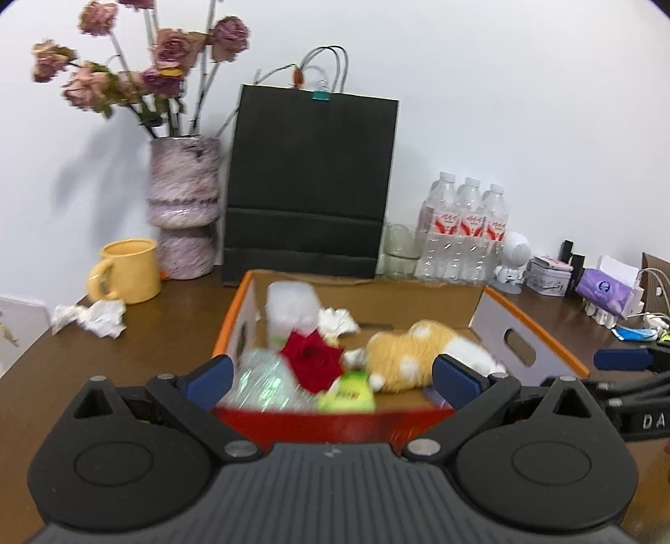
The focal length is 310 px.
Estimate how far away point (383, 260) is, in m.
0.613
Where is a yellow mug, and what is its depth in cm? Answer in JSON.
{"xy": [126, 274], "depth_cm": 37.6}
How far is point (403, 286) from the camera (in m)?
0.404
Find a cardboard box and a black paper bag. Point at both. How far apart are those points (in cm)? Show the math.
Cardboard box: pixel (480, 314), depth ~ 42.2 cm
Black paper bag: pixel (305, 203), depth ~ 47.7 cm
Difference in the image plane ~ 30.9 cm
Depth difference = 47.7 - 42.2 = 5.5 cm
Distance = sqrt(difference in the image plane**2 + depth difference**2) = sqrt(30.9**2 + 5.5**2) = 31.4 cm
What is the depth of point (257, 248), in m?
0.489
